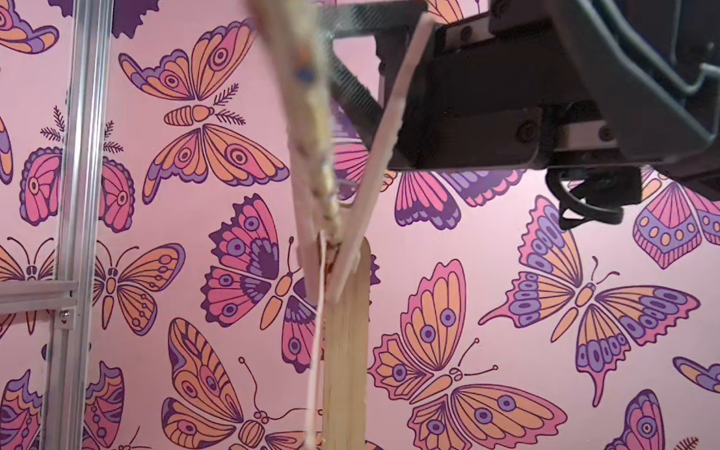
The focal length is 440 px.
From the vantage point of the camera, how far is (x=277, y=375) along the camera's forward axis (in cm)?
55.7

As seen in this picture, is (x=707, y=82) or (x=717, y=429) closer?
(x=707, y=82)

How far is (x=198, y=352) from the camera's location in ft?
1.826

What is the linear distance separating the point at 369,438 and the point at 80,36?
0.630 m

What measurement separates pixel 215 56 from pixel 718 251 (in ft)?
2.210

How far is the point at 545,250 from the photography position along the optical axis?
0.578m

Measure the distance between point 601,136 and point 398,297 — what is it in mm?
416

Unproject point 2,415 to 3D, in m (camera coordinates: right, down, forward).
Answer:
(-0.416, 0.208, 0.450)

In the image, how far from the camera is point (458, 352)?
0.564 metres

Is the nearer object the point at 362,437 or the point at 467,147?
the point at 467,147

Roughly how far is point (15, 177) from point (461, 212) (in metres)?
0.538

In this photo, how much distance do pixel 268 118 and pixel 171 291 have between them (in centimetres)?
25.5

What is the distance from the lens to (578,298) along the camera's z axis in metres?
0.573

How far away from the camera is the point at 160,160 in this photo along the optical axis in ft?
1.898

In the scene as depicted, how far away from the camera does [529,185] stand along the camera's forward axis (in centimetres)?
58.6

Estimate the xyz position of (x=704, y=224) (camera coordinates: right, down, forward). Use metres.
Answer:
(0.412, 0.002, 0.586)

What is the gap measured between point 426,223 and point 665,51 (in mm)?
445

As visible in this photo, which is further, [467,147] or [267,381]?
[267,381]

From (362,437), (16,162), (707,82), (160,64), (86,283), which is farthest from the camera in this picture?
(160,64)

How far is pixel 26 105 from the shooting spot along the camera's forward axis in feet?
1.597

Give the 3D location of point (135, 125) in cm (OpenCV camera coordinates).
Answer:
(-31.2, -12.8, 58.3)

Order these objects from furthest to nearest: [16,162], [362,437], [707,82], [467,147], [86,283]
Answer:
[86,283]
[16,162]
[362,437]
[467,147]
[707,82]

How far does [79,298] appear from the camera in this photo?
545 mm
